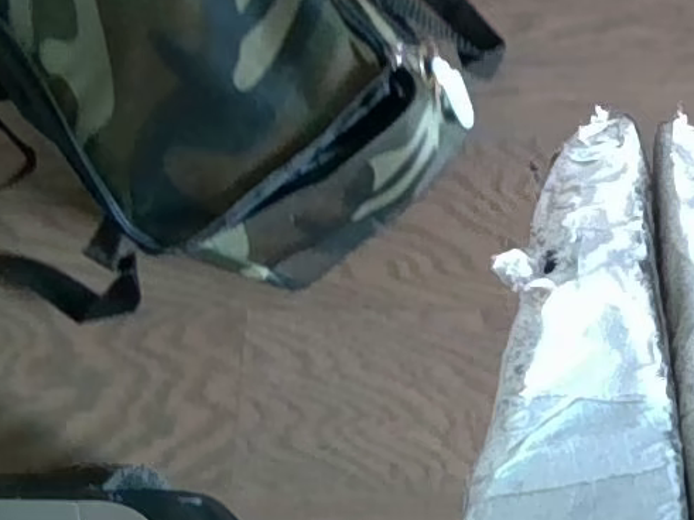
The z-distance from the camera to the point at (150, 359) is 72.5 cm.
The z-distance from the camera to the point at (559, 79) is 68.2 cm.
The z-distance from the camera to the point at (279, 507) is 67.6 cm.
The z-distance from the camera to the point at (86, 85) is 58.7 cm.
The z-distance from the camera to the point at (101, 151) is 57.8 cm.
